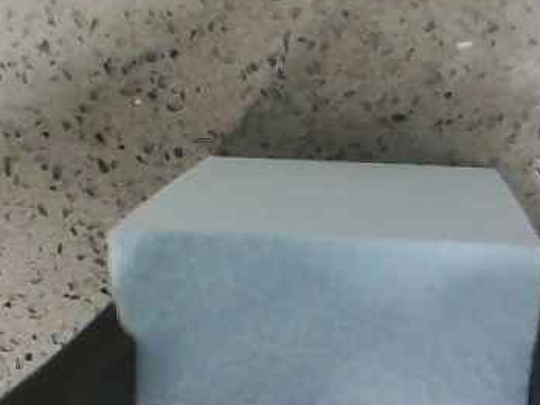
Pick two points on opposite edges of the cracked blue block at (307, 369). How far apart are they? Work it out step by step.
Real size ≈ 5.1 cm
Endpoints: (138, 369), (529, 369)
Size in the image = 529 - 138 = 391 px
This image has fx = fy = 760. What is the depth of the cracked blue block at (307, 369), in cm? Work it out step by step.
Depth = focal length · real size / size in the image = 760 · 5.1 / 391 = 9.9 cm
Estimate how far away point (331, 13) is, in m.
0.15
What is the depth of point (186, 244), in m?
0.10
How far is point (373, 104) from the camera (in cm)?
15.6
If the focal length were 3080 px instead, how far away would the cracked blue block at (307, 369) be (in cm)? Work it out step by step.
Depth = focal length · real size / size in the image = 3080 · 5.1 / 391 = 40.2 cm
